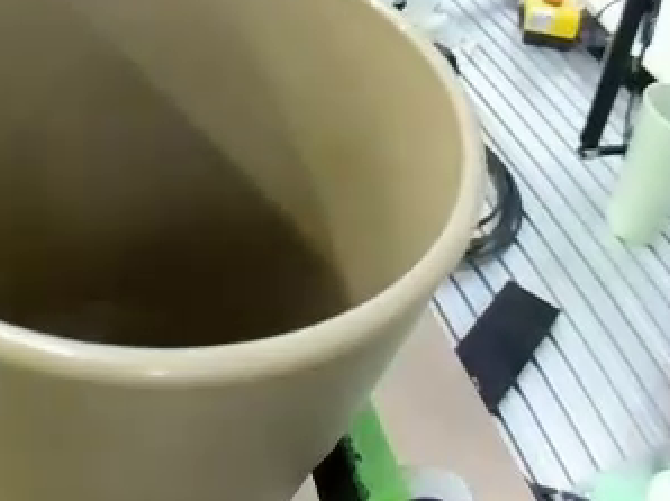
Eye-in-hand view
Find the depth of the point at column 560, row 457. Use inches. 25.8 in
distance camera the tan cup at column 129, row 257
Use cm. 14.8 cm
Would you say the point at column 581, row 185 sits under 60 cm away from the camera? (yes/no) No
